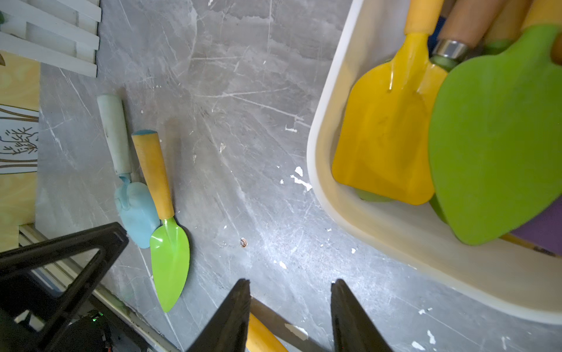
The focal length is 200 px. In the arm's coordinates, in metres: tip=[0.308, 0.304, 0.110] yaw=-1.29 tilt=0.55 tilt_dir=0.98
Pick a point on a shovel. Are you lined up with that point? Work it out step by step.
Shovel: at (133, 199)
Going straight down, the gripper lands at: (326, 228)
Offset right in the picture ~ -0.254 m
Offset up in the picture ~ 0.011 m
Picture right, in the arm's axes = (cos(yaw), sin(yaw)) = (cos(-1.29), sin(-1.29)) = (0.277, -0.961)
Picture up, in the arm's axes = (-sin(yaw), cos(yaw)) = (0.961, 0.277)
Move = offset right * picture right + offset up * picture up = -0.254 * (0.277, -0.961) + 0.011 * (0.961, 0.277) = (-0.060, 0.247) m
New position = tip + move = (0.308, 0.304) + (-0.060, 0.247) = (0.248, 0.551) m
Length of the move = sqrt((-0.060)**2 + 0.247**2) = 0.254 m
Lined up (within 0.02 m)? 0.254 >= 0.02, so no
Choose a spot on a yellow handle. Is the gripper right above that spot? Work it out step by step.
Yellow handle: at (145, 138)
Going straight down, the gripper lands at: (326, 228)
Offset right in the picture ~ -0.197 m
Offset up in the picture ~ 0.083 m
Picture right, in the arm's axes = (cos(yaw), sin(yaw)) = (cos(-1.29), sin(-1.29)) = (0.277, -0.961)
Picture up, in the arm's axes = (-sin(yaw), cos(yaw)) = (0.961, 0.277)
Move = offset right * picture right + offset up * picture up = -0.197 * (0.277, -0.961) + 0.083 * (0.961, 0.277) = (0.025, 0.212) m
New position = tip + move = (0.308, 0.304) + (0.025, 0.212) = (0.333, 0.516) m
Length of the move = sqrt(0.025**2 + 0.212**2) = 0.213 m
Lined up (within 0.02 m)? 0.213 >= 0.02, so no
